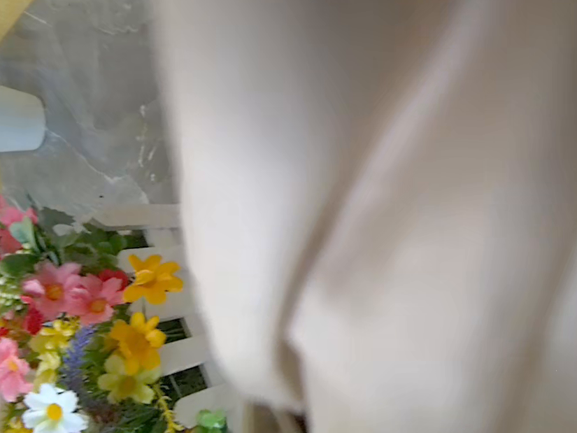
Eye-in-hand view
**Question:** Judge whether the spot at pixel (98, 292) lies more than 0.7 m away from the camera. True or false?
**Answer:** False

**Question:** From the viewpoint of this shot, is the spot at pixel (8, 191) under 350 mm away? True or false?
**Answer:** False

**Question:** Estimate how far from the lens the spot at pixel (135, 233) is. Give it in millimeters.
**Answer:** Its depth is about 398 mm.

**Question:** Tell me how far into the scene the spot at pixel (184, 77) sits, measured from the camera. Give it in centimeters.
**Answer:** About 7.1 cm.

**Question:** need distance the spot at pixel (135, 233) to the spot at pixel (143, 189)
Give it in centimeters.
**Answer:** 18.6 cm or so.

